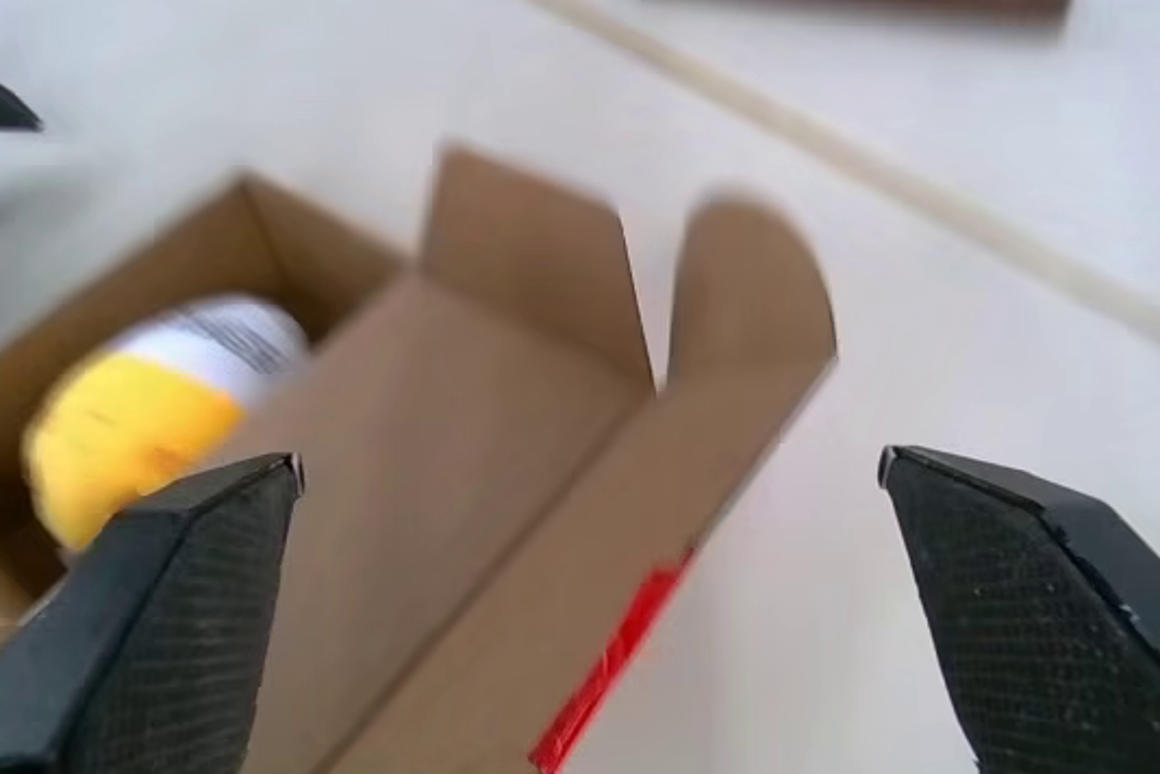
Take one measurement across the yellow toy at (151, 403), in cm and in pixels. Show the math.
True span ≈ 8.9 cm
Opposite edges: (33, 492), (279, 309)
Span in pixels = √((279 − 33)² + (492 − 309)²) = 307 px
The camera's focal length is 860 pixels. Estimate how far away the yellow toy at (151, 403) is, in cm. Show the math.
Distance from the camera = focal length × true span ÷ span in pixels = 860 × 8.9 ÷ 307 = 24.9 cm
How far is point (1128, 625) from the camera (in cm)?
6.2
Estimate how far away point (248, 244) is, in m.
0.29
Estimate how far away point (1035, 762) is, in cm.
7.3
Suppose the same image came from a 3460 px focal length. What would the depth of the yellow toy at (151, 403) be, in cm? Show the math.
Distance from the camera = focal length × true span ÷ span in pixels = 3460 × 8.9 ÷ 307 = 100.3 cm
